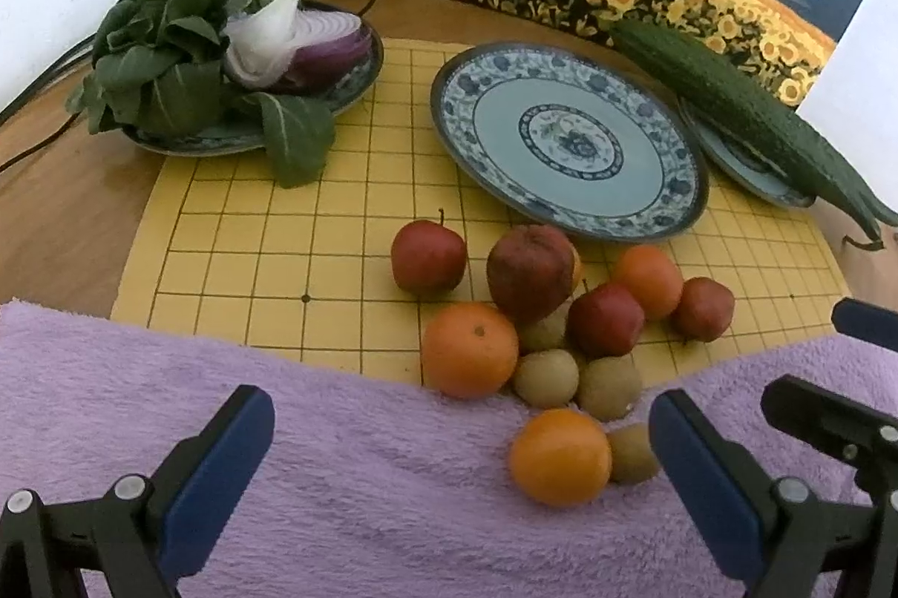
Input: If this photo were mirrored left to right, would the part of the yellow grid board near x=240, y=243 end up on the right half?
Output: yes
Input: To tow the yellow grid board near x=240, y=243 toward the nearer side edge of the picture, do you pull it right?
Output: no
